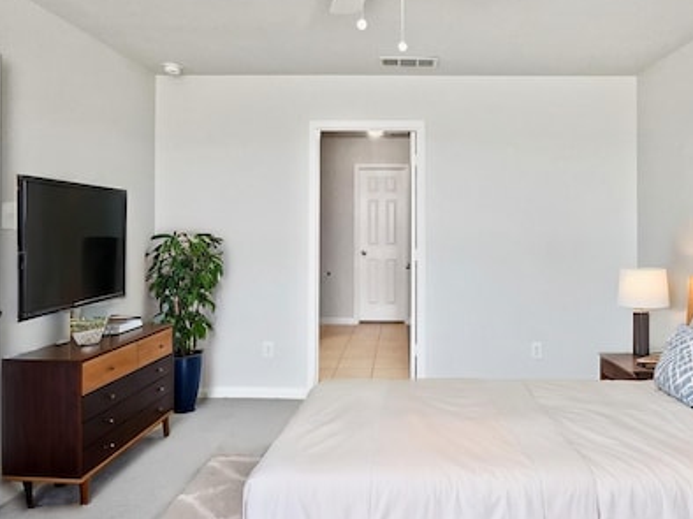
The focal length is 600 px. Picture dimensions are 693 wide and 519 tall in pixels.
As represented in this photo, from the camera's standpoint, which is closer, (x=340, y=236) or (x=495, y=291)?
(x=495, y=291)

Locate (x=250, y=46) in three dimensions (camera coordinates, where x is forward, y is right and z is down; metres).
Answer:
(3.96, -0.64, -1.43)

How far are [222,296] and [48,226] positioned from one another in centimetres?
185

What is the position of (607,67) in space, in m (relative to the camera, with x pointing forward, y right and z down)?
(4.19, 1.96, -1.44)

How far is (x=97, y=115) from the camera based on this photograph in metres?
3.96

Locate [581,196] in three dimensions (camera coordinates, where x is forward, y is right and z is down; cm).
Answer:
(454, 186, -50)

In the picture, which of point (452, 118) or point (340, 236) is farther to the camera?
point (340, 236)

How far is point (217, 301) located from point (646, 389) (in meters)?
3.24

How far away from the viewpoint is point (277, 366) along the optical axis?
16.1 ft

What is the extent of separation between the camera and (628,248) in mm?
4522

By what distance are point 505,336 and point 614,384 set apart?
5.53ft

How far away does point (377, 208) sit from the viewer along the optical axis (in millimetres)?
8063

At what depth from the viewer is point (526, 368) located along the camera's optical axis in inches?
184

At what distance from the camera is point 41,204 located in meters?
3.15

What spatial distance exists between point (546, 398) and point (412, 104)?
264 cm

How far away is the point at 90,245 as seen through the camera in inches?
143

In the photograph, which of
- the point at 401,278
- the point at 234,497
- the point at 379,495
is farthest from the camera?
the point at 401,278

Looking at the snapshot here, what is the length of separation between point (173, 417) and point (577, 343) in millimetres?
3052

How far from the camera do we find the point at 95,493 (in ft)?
10.9

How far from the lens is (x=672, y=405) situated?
8.58 feet

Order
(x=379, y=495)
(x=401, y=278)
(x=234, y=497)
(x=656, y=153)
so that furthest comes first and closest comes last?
(x=401, y=278) → (x=656, y=153) → (x=234, y=497) → (x=379, y=495)

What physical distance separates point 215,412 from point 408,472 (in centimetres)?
277

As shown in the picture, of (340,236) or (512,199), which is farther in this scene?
(340,236)
